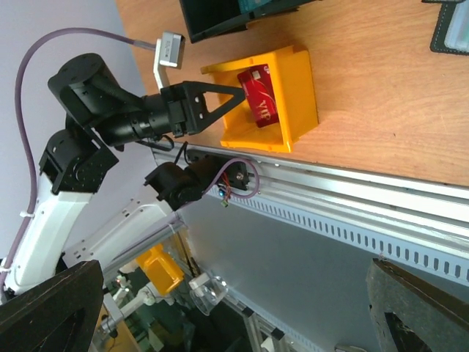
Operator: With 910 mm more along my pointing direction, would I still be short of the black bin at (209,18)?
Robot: No
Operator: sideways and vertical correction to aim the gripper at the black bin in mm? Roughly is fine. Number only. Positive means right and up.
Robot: (-36, +92)
